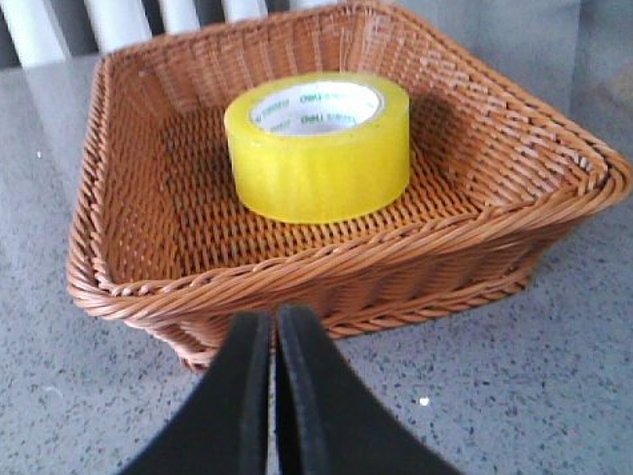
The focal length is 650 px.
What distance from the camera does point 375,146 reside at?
0.35 meters

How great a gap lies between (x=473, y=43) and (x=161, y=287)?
0.46 meters

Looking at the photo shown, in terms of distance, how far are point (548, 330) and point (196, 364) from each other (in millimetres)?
158

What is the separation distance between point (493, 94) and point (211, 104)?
0.24 m

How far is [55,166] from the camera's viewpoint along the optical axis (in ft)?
1.60

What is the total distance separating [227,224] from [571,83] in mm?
303

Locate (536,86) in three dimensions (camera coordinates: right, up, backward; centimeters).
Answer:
(17.2, 11.9, -51.5)

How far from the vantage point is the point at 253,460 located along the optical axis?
0.240 ft

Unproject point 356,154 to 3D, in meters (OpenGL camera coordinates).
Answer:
(0.021, 0.044, -0.346)

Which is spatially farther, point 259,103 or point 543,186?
point 259,103

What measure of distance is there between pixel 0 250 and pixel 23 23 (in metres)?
0.38

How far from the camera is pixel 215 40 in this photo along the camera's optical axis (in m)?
0.51

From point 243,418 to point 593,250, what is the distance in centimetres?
30.5

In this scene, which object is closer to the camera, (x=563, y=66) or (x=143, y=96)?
(x=143, y=96)

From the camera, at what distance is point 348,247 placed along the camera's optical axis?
9.96 inches

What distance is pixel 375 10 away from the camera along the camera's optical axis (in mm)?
514

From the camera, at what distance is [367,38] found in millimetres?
522

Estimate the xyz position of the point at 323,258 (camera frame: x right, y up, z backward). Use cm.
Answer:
(0.2, -0.8, -24.7)

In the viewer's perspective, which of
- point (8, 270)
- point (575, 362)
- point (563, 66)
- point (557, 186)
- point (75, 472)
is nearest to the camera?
point (75, 472)

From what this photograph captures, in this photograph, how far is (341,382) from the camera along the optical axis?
0.09 m

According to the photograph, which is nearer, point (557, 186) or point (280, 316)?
point (280, 316)

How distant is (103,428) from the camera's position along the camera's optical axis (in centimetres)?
28.0

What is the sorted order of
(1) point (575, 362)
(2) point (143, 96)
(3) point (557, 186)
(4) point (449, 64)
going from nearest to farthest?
(1) point (575, 362)
(3) point (557, 186)
(4) point (449, 64)
(2) point (143, 96)
